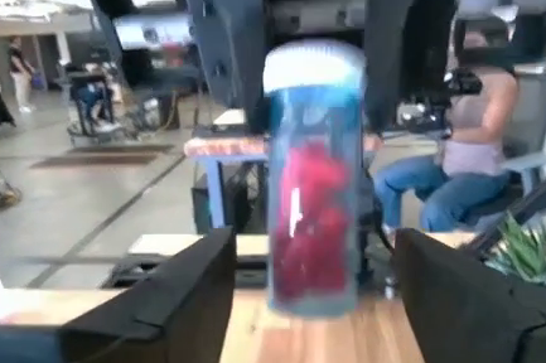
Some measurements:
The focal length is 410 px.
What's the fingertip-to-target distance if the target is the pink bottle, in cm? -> 2
